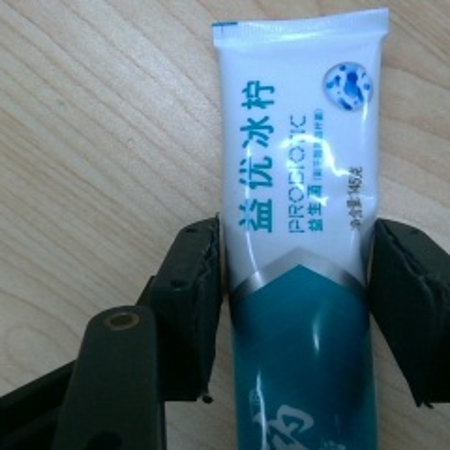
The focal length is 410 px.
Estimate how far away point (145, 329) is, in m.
0.06
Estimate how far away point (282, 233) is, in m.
0.09
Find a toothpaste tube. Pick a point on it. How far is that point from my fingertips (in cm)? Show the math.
Where the fingertips would meet: pixel (293, 248), depth ≈ 11.2 cm
Toothpaste tube: pixel (299, 64), depth ≈ 10.1 cm
Ahead = object depth − fingertip depth = 10.1 − 11.2 = -1.1 cm
Right of the fingertips ≈ 0.0 cm
Down from the fingertips ≈ -4.6 cm
Straight-line distance = √(ahead² + right² + down²) = √((-1.1)² + 0.0² + (-4.6)²) = 4.7 cm
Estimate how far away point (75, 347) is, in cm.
11.1
